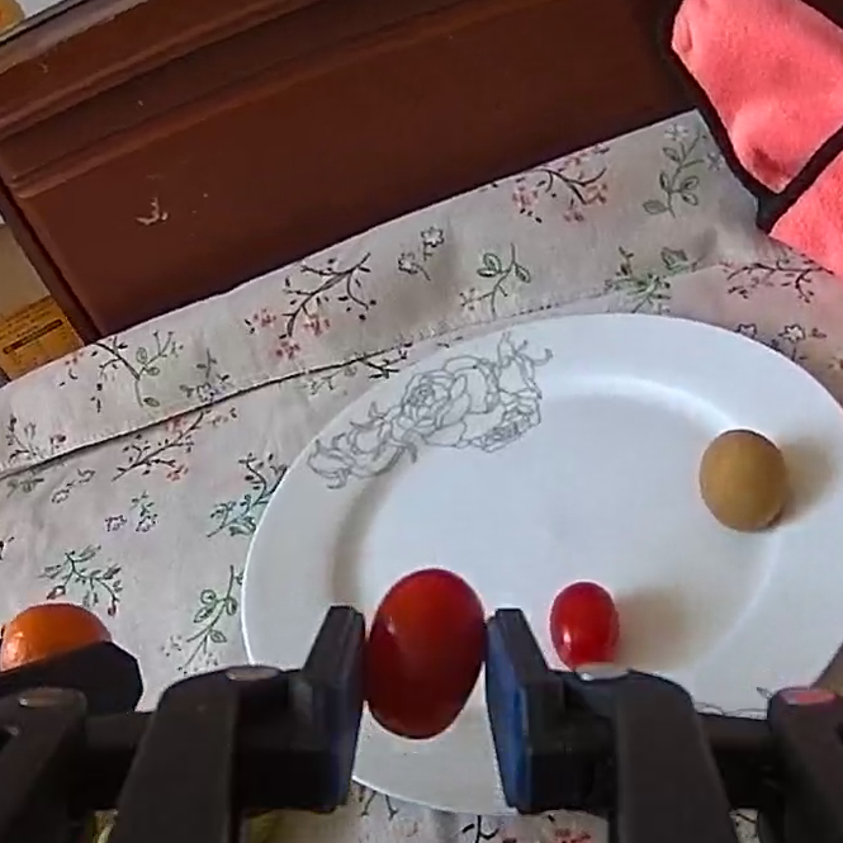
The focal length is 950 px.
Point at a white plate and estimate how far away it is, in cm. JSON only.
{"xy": [534, 456], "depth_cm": 32.9}
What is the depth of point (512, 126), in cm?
40.3
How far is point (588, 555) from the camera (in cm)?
28.9
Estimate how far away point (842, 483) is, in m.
0.264
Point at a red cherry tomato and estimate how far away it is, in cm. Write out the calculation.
Position in the image: (429, 634)
Endpoints: (425, 569), (425, 737)
Apparent span = 737 − 569 = 168 px
True span ≈ 2.5 cm
Distance = focal length × true span ÷ apparent span = 950 × 2.5 ÷ 168 = 14.1 cm
